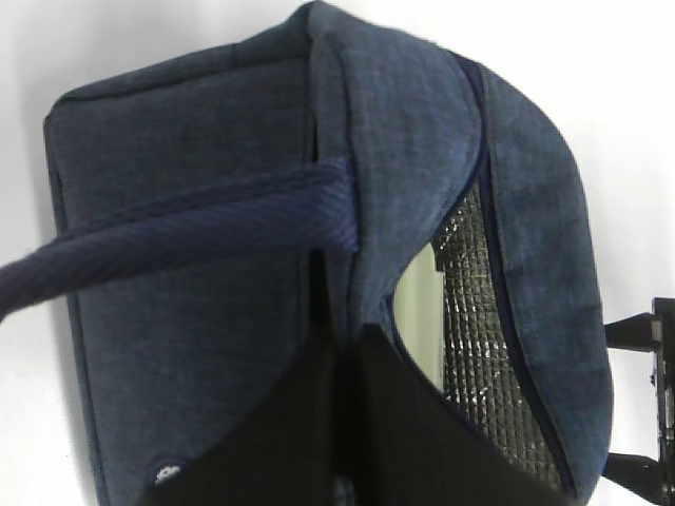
(1) Find the depth of the surface at (x=288, y=459).
Solution: approx. 2.6 in
(2) ok so the surface at (x=314, y=342) and the surface at (x=629, y=308), which one is further away from the camera in this shot
Solution: the surface at (x=629, y=308)
(3) How far off is the surface at (x=314, y=342) from the surface at (x=288, y=459)?
Solution: approx. 1.6 in
(4) Not the pixel distance, the real one: how far is the surface at (x=576, y=143) from the surface at (x=158, y=19)?
Solution: approx. 14.5 in
(5) Can you tell me which is farther away, the surface at (x=576, y=143) or the surface at (x=375, y=345)?
Solution: the surface at (x=576, y=143)
(6) i need the depth for the surface at (x=3, y=423)
Solution: approx. 9.8 in
(7) What's the camera's distance to the surface at (x=158, y=19)?
Solution: approx. 11.5 in
